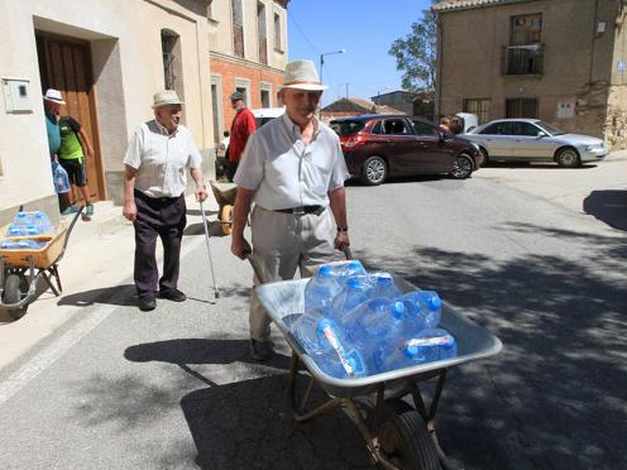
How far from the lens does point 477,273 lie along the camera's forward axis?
236 inches

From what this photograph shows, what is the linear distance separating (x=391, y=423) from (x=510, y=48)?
24.9m

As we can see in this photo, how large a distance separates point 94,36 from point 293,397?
737cm

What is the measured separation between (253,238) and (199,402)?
3.43 ft

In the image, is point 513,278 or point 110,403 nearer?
point 110,403

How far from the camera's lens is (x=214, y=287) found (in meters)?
5.53

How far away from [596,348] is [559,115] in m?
22.0

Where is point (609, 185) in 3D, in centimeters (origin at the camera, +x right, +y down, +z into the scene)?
(678, -114, 1330)

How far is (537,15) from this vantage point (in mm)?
23949

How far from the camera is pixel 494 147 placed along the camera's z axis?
1821 cm

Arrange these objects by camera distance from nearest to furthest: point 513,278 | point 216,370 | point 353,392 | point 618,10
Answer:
point 353,392 → point 216,370 → point 513,278 → point 618,10

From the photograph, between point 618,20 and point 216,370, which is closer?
point 216,370

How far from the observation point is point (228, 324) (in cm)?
466

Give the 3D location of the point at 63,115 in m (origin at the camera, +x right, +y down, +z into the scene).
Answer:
(-3.63, -1.74, 8.31)

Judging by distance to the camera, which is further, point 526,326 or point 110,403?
point 526,326

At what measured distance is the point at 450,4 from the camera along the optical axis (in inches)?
984

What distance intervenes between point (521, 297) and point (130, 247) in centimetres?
476

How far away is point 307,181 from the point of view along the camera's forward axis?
3.41 metres

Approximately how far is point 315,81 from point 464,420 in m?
2.08

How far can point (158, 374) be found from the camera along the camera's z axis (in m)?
3.79

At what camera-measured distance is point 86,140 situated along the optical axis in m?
8.16

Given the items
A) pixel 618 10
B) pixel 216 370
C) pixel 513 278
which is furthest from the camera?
pixel 618 10

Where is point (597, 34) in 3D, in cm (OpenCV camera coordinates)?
(1094, -773, 2244)
